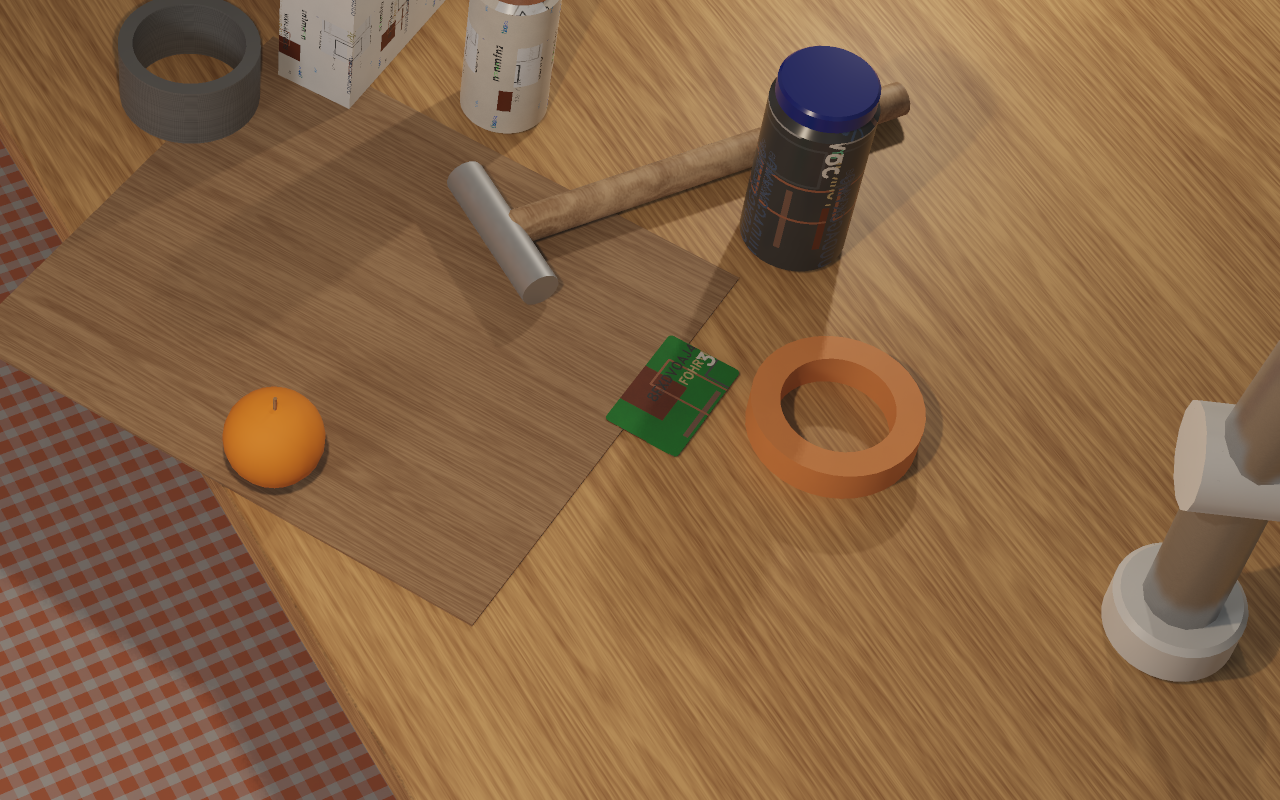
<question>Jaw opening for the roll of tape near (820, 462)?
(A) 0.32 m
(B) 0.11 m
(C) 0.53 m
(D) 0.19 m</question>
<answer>B</answer>
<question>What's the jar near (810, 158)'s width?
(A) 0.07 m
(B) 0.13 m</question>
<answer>A</answer>
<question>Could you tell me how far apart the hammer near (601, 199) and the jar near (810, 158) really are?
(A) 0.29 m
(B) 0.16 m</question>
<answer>B</answer>
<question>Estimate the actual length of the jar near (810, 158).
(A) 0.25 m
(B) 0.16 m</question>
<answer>B</answer>
